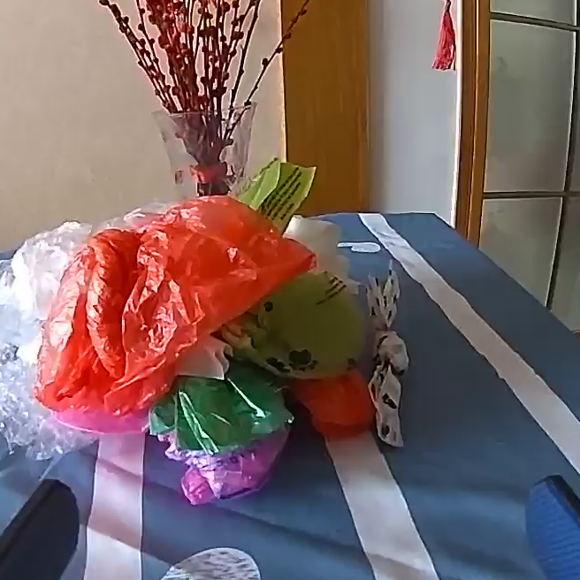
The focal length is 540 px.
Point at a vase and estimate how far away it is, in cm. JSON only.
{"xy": [207, 147], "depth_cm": 65.5}
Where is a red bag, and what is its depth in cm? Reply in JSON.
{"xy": [138, 294], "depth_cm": 22.7}
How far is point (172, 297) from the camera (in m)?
0.227
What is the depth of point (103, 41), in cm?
82.9
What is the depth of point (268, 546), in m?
0.241
